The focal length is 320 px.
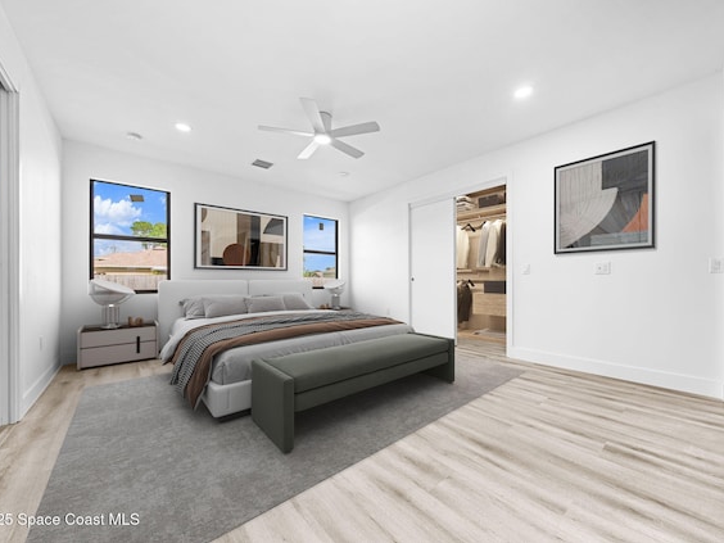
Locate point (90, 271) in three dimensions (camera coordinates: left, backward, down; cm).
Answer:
(326, -403, 0)

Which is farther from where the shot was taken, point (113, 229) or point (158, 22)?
point (113, 229)

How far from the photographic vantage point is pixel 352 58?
92.4 inches

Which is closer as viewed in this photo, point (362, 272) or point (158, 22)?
point (158, 22)

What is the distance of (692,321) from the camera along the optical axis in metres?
2.56

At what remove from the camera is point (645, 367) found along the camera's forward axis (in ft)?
9.16

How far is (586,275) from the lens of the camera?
3.18 meters

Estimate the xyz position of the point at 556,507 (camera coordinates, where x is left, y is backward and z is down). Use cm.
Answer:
(-83, -133, 100)

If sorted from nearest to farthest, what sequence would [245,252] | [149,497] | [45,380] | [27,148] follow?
[149,497] → [27,148] → [45,380] → [245,252]

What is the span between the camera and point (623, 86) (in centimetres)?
264

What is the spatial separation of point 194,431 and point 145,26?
260 cm

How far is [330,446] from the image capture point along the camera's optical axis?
1.88 metres

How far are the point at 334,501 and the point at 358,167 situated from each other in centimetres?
407

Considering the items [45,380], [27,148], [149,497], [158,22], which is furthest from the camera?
[45,380]

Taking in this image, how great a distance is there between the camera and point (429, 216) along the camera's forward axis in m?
4.98

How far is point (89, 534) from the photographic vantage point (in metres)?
1.27

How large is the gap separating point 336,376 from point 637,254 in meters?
2.93

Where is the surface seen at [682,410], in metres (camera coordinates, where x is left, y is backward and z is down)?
(-2.33, -2.24, 1.01)

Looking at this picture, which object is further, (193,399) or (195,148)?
(195,148)

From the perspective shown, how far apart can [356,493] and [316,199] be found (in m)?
5.21

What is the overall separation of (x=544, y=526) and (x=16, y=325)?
3.28 m

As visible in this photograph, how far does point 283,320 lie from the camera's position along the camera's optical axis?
10.3 ft

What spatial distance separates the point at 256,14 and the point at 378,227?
405 cm
